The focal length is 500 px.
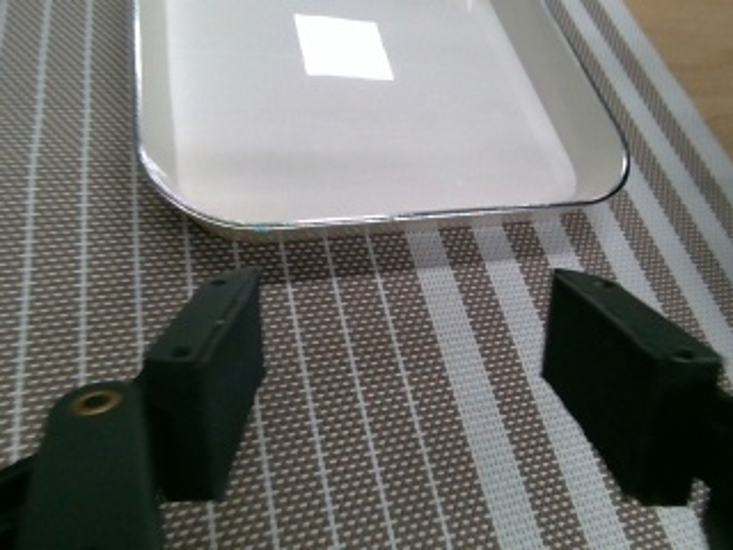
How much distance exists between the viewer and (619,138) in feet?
0.54

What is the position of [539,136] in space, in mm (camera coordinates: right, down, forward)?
(64, -52, 185)

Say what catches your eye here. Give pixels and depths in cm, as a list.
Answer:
- white tray (358, 127): 16.7 cm
- mat (381, 379): 12.8 cm

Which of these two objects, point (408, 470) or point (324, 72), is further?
point (324, 72)

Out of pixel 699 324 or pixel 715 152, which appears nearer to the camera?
pixel 699 324

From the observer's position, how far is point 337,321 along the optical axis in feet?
0.44

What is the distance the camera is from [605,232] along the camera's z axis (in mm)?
170

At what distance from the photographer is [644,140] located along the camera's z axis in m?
0.20

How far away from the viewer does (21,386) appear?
0.11 meters

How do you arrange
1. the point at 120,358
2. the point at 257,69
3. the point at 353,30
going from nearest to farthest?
the point at 120,358 < the point at 257,69 < the point at 353,30

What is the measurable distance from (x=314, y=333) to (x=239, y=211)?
0.04 meters

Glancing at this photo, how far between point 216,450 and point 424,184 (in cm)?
11.3

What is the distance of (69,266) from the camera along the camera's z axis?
0.12 m

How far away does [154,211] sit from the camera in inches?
5.36

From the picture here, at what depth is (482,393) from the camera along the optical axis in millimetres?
133

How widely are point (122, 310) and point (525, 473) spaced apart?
109mm

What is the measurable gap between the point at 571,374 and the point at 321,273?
7.3 centimetres

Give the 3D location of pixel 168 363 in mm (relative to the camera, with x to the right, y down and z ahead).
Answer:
(-26, 12, 66)
